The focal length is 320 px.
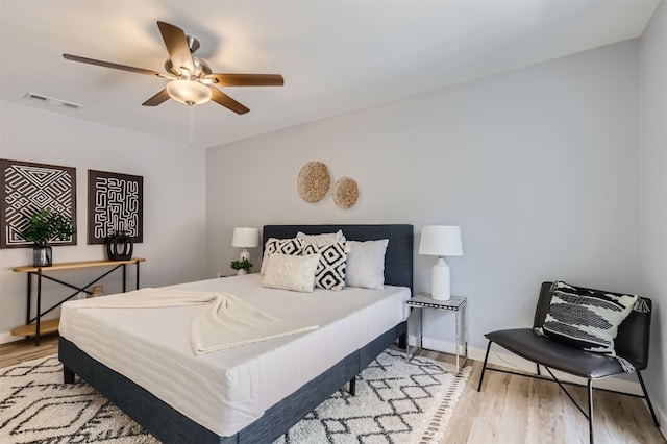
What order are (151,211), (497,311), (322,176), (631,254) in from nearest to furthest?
(631,254), (497,311), (322,176), (151,211)

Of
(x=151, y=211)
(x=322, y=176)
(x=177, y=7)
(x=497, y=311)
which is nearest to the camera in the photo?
(x=177, y=7)

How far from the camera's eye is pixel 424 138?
3227 millimetres

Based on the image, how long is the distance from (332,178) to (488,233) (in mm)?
1831

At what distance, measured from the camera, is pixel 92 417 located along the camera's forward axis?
200cm

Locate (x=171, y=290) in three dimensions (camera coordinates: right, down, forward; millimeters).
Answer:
(-1423, 600, 2793)

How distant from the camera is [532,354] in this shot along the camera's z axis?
6.61ft

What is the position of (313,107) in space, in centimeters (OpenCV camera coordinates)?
(-23, -129, 359)

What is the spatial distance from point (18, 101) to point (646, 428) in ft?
19.5

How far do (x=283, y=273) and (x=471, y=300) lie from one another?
5.78 ft

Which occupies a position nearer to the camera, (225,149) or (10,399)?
(10,399)

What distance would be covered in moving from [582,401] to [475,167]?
1940 mm

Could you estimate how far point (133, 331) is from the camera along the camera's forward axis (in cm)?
176

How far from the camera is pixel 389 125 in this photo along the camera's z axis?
3447 mm

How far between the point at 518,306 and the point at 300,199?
2.68 m

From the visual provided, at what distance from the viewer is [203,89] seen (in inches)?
87.4

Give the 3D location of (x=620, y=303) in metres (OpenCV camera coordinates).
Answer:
(1.84, 0.52, 2.04)

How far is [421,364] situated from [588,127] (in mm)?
2336

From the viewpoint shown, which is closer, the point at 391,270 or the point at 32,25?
the point at 32,25

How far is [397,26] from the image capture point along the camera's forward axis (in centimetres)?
212

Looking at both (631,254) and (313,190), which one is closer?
(631,254)

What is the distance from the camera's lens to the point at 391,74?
2814 millimetres

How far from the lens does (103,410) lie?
2.08m
